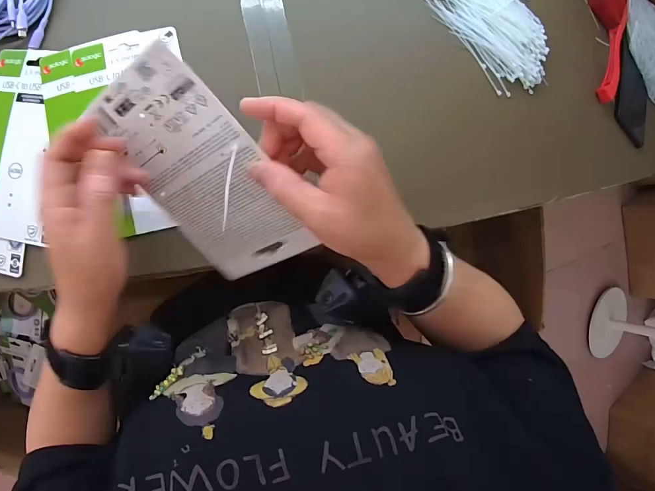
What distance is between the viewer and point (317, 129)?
227 mm

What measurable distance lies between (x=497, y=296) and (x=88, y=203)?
320 mm

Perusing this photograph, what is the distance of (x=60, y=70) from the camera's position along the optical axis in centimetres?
27.5

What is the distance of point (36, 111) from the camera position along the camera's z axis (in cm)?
27.1

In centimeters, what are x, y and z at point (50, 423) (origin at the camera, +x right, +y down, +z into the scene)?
(-21.5, 15.8, 25.3)

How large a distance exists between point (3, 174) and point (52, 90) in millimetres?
89

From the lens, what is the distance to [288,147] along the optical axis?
26.6cm

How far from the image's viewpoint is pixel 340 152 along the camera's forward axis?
227mm

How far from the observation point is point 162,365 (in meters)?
0.28

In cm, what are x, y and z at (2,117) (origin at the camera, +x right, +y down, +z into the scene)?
(-28.5, -11.1, 26.1)

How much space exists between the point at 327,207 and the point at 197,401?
0.15 meters

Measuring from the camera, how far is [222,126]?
0.778ft

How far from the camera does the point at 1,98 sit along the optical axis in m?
0.26

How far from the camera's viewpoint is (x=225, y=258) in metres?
0.32

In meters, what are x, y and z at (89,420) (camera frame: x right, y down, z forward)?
(-0.178, 0.147, 0.260)
